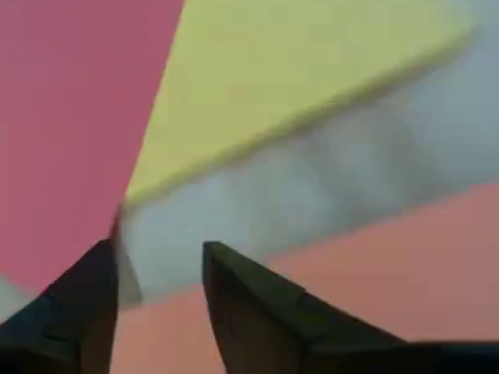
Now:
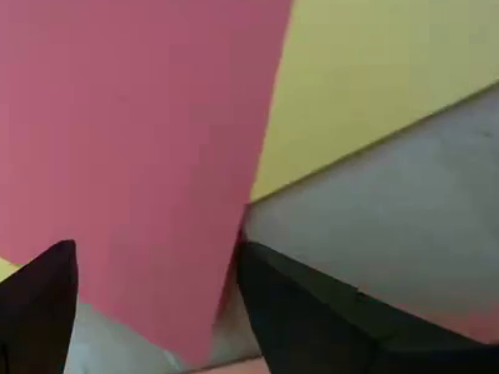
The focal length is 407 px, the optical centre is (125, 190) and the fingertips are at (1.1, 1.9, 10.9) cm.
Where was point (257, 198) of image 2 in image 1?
[130, 196]
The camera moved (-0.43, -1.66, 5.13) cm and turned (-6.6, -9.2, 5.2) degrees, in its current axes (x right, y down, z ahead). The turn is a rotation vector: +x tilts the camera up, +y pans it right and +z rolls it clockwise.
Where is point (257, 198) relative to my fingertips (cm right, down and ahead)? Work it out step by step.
Same point in image 1: (130, 196)
Lens distortion: small
With the camera's turn undone = (130, 196) rotated by (6.6, 9.2, -5.2) degrees = (195, 145)
Shift in x = 195 - 257 = -62 px
Pixels from centre = 195 - 125 = 70 px
Depth = (focal length · move right - pixels from centre · move ahead) / shift = (407 · (-0.43) - 70 · 5.13) / (-62) = (-175.01 - 359.1) / (-62) = -534.11 / (-62) = 8.6 cm
Right of the camera = (x - centre x) · depth / focal length = (257 - 125) · 8.6 / 407 = 2.8 cm
Down from the camera = (y - centre y) · depth / focal length = (198 - 190) · 8.6 / 407 = 0.2 cm
From the fingertips = (right, down, depth) - fingertips = (2.8, 0.2, 8.6) - (1.1, 1.9, 10.9) = (1.7, -1.7, -2.3) cm
Between the fingers? no
